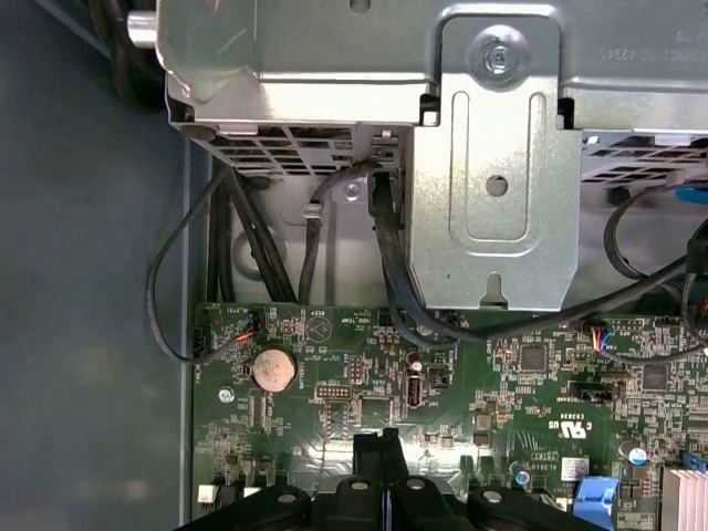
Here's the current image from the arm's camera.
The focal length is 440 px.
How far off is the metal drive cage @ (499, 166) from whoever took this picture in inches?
Roughly 4.9 in.
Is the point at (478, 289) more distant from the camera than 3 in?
Yes.
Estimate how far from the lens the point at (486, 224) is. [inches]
Roughly 4.9 in.
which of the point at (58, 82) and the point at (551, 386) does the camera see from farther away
The point at (551, 386).
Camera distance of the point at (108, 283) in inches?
Roughly 5.8 in.
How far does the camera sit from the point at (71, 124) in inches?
Roughly 4.9 in.
